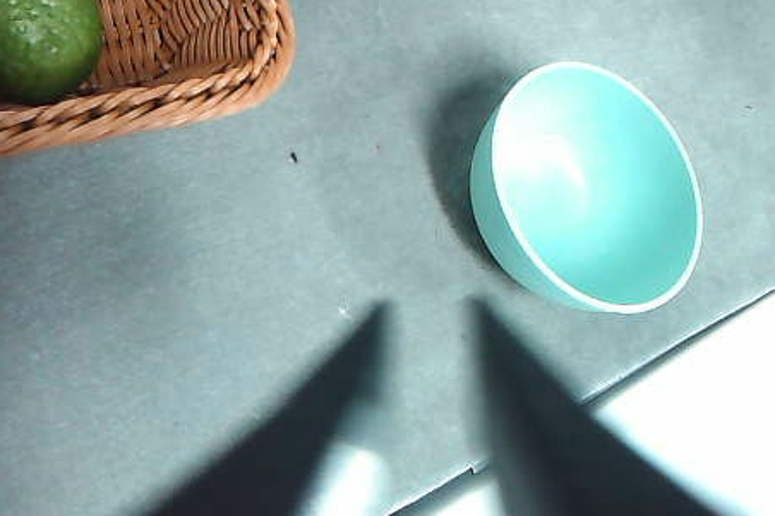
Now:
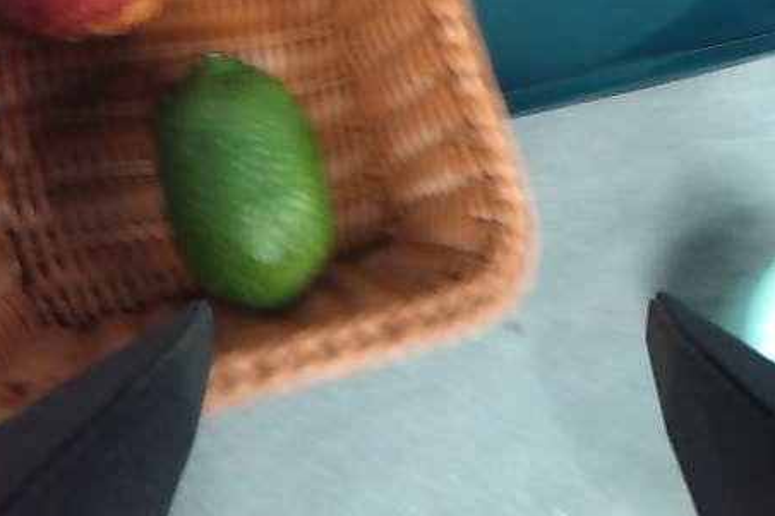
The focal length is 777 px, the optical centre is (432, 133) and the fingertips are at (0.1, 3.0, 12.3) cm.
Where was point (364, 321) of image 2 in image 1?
[132, 97]
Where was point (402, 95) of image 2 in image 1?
out of view
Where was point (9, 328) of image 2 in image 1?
out of view
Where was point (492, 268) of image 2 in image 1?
[253, 61]
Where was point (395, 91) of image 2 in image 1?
out of view
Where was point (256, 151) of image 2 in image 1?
out of view
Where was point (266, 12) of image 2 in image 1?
out of view
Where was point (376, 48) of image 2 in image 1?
out of view
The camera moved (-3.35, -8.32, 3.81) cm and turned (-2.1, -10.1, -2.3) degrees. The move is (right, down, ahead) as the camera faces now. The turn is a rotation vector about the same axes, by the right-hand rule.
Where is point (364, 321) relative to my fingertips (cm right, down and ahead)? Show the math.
Same point in image 1: (132, 97)
Lens distortion: small
Without the rotation = (132, 97) rotated by (2.1, 10.1, 2.3) degrees = (282, 62)
Disparity in y = 62 - 321 = -259 px
Pixels from centre = 62 - 133 = -71 px
Depth = (focal length * move down - pixels from centre * move ahead) / disparity = (777 * (-8.32) - (-71) * 3.81) / (-259) = (-6464.64 - (-270.51)) / (-259) = -6194.13 / (-259) = 23.9 cm
Right of the camera = (x - centre x) * depth / focal length = (364 - 432) * 23.9 / 777 = -2.1 cm
Down from the camera = (y - centre y) * depth / focal length = (321 - 133) * 23.9 / 777 = 5.8 cm
Offset = (right, down, depth) - fingertips = (-2.1, 5.8, 23.9) - (0.1, 3.0, 12.3) = (-2.2, 2.8, 11.6) cm
Between the fingers? no
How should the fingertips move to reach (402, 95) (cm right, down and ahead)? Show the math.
Same point in image 1: out of view, so can't triangulate
Estimated depth: about 30.0 cm
Right of the camera = (x - centre x) * depth / focal length = (402 - 432) * 30.0 / 777 = -1.2 cm
Down from the camera = (y - centre y) * depth / focal length = (95 - 133) * 30.0 / 777 = -1.5 cm
Offset = (right, down, depth) - fingertips = (-1.2, -1.5, 30.0) - (0.1, 3.0, 12.3) = (-1.3, -4.5, 17.7) cm
Between the fingers? no
